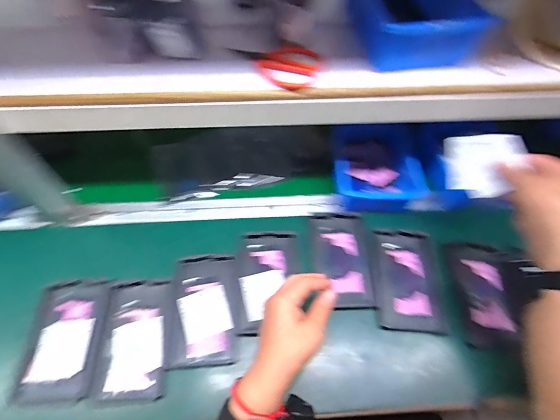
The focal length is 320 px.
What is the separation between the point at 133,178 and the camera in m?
0.622

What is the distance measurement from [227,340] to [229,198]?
0.805 ft

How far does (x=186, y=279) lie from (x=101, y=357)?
146 mm

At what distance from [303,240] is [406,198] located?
0.181 metres

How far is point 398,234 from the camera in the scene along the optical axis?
53.6 cm

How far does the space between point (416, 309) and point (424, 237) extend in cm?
12.0

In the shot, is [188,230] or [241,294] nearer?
[241,294]

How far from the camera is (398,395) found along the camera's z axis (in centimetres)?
41.7

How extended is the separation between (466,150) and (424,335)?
267mm

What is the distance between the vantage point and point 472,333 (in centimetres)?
45.5

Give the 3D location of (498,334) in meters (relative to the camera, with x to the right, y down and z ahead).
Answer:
(0.307, 0.175, 0.450)

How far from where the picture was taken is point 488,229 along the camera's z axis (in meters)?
0.553

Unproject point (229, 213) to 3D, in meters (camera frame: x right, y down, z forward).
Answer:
(-0.089, 0.006, 0.566)

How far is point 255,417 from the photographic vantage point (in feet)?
1.025

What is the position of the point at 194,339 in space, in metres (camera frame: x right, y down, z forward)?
(-0.119, 0.182, 0.448)

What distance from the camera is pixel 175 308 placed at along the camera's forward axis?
470 millimetres

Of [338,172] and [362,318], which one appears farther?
[338,172]

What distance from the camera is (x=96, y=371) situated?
1.373 ft

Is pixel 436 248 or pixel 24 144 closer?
pixel 24 144

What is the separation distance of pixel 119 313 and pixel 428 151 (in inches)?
21.64

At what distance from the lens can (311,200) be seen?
23.25 inches
